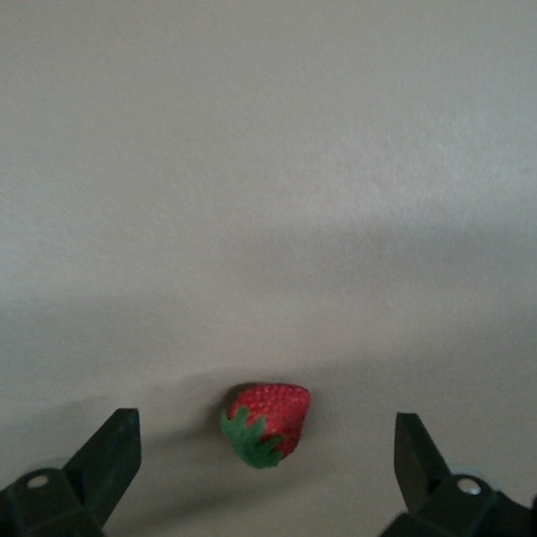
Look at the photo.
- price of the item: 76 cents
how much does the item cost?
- it costs 76 cents.
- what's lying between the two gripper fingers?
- a strawberry
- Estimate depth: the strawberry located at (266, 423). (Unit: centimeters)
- The strawberry located at (266, 423) has a depth from the camera of 16.9 centimeters.
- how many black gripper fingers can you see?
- there are two black gripper fingers in view.
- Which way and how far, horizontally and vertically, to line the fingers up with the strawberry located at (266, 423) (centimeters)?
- For a straight-on approach to the strawberry located at (266, 423), shift the end effector 0.1 centimeters left and 0.3 centimeters up.
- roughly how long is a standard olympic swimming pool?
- an olympic swimming pool is 50 metres long.
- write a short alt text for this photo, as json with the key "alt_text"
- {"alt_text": "a red strawberry with a green leafy top on a plain pale surface, between two black gripper fingers"}
